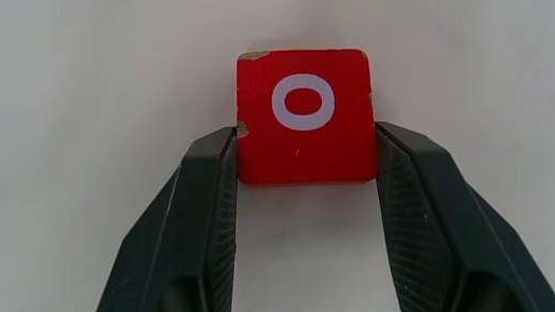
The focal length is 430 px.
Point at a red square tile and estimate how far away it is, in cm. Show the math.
Pixel: (303, 117)
Edge pixels: (237, 118), (373, 115)
Apparent size = sqrt((373 - 237)**2 + (118 - 115)**2) = 136 px
Actual size ~ 3.1 cm
Depth = focal length * actual size / apparent size = 430 * 3.1 / 136 = 9.8 cm
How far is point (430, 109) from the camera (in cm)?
12.1
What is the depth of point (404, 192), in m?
0.076
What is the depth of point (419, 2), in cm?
13.0
